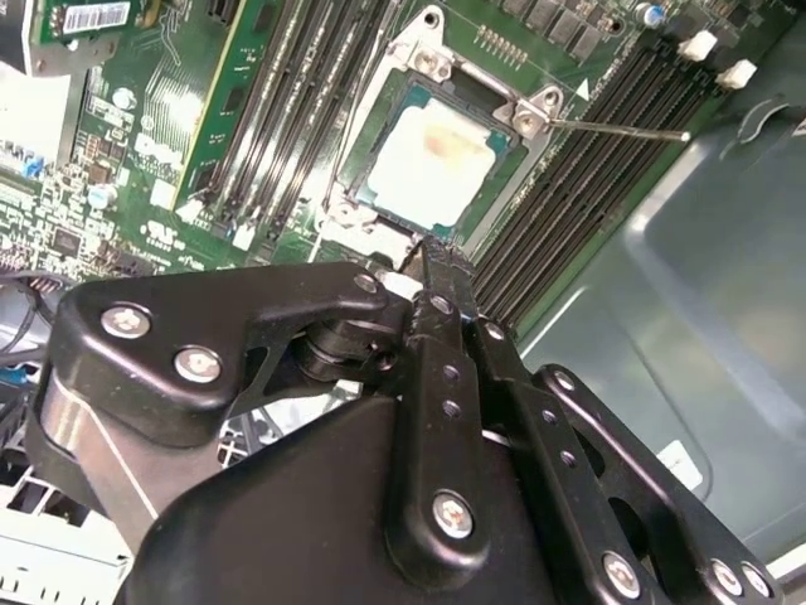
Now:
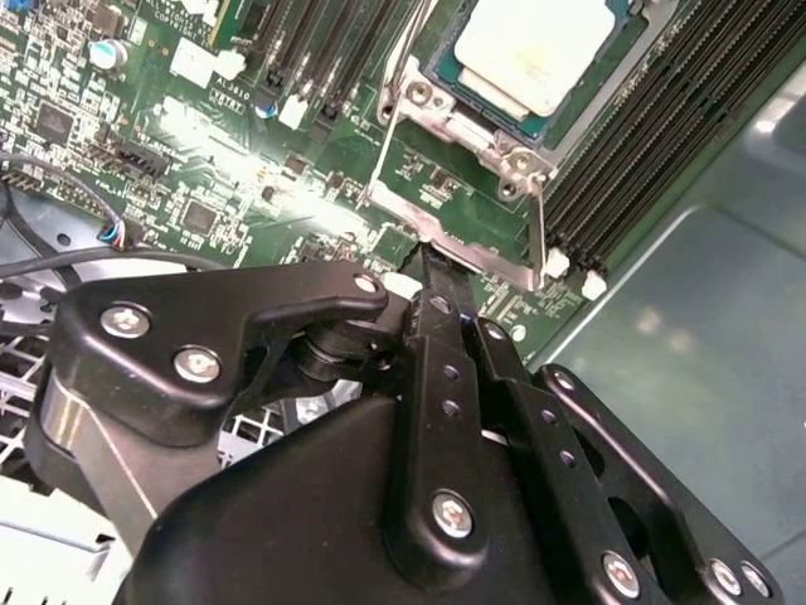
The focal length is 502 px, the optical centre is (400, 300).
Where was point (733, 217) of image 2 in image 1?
[607, 303]
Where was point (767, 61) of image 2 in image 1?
[634, 173]
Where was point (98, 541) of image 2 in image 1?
[119, 558]
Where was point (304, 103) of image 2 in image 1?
[251, 231]
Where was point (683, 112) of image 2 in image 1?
[568, 214]
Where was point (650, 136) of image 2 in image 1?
[543, 233]
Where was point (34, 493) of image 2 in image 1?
[71, 525]
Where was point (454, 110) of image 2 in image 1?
[375, 222]
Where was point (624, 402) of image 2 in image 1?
hidden
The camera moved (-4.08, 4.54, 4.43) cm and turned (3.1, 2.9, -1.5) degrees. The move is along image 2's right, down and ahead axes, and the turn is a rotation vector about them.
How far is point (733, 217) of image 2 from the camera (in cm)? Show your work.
In image 1: (607, 303)
Lens distortion: small
Corrected for the turn = (607, 303) rotated by (-3.1, -2.9, 1.5) degrees = (578, 335)
Shift in x = 578 - 733 = -155 px
Pixels from centre = 578 - 400 = 178 px
Depth = (focal length × move right - pixels from centre × move ahead) / shift = (502 × (-4.08) - 178 × 4.43) / (-155) = (-2048.16 - 788.54) / (-155) = -2836.7 / (-155) = 18.3 cm
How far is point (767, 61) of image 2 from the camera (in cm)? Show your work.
In image 1: (634, 173)
Lens distortion: small
Corrected for the turn = (634, 173) rotated by (-3.1, -2.9, 1.5) degrees = (604, 210)
Shift in x = 604 - 767 = -163 px
Pixels from centre = 604 - 400 = 204 px
Depth = (focal length × move right - pixels from centre × move ahead) / shift = (502 × (-4.08) - 204 × 4.43) / (-163) = (-2048.16 - 903.72) / (-163) = -2951.88 / (-163) = 18.1 cm
